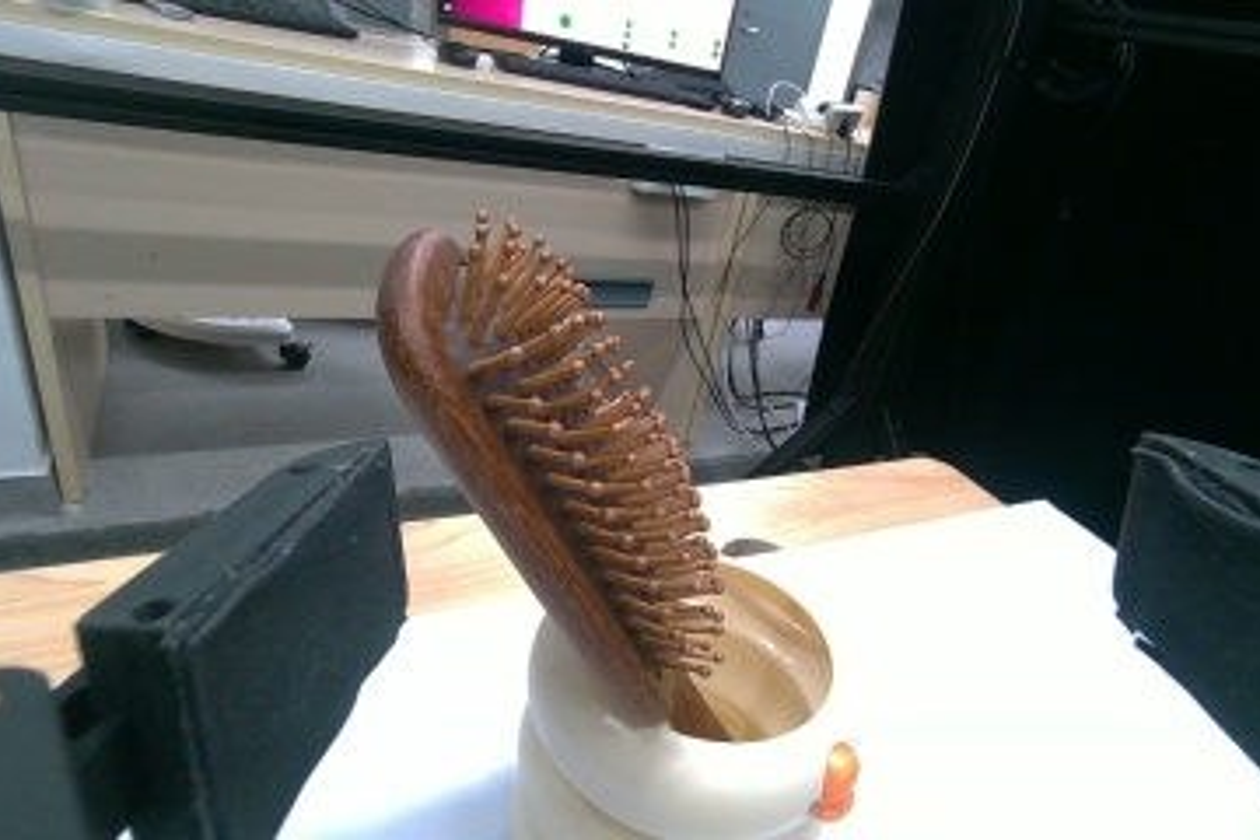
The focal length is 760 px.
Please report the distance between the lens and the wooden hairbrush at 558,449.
149 mm
